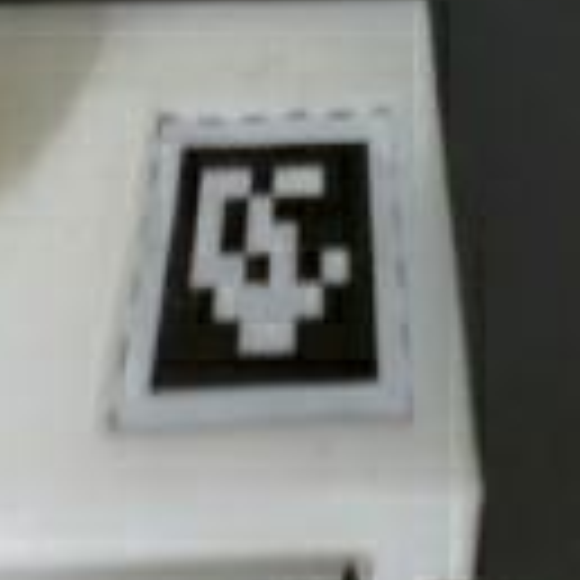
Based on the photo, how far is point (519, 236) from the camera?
0.422 ft

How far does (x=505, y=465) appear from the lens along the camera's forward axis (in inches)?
6.13

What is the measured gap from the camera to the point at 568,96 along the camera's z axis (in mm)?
116

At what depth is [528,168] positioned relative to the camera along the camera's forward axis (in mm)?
122

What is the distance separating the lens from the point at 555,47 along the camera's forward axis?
4.42 inches

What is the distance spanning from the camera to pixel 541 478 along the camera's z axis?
0.516ft

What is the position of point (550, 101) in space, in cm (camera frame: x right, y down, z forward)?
(4.4, -1.8, 11.6)

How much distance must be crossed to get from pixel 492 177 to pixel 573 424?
0.149 feet

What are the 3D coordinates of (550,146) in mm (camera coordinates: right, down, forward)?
(45, -14, 120)

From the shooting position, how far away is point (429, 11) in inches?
4.34

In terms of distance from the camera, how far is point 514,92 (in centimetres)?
11.6

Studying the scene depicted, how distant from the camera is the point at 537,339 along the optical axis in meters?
0.14

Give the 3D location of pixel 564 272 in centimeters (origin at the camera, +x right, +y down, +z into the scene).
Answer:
(5.2, -0.2, 13.2)
